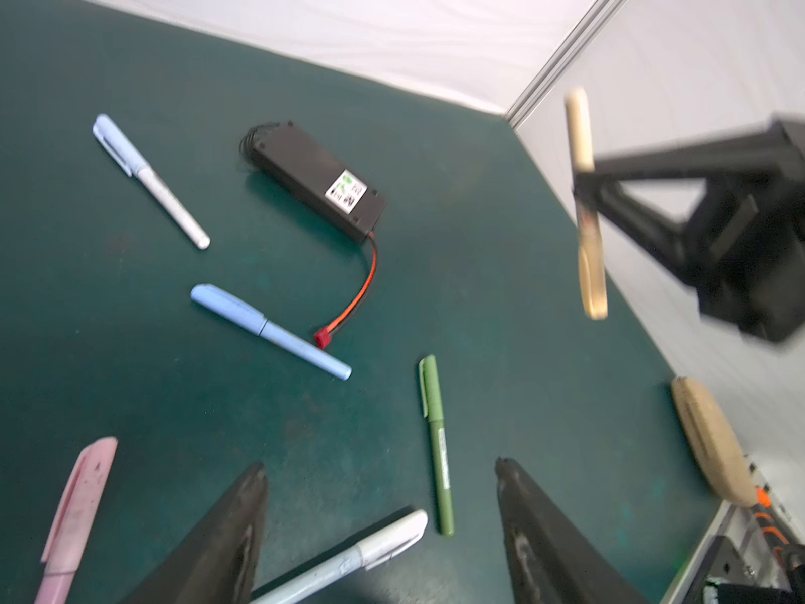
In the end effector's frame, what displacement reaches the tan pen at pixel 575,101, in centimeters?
11 right / 9 up / 14 forward
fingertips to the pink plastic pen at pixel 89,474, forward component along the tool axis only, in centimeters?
6
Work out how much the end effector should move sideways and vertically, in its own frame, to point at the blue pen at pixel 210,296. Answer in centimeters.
13 left / 3 down
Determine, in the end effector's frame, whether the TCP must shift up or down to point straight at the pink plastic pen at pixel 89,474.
down
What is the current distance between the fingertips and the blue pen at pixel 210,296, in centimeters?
22
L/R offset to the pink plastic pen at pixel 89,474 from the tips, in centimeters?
16 left
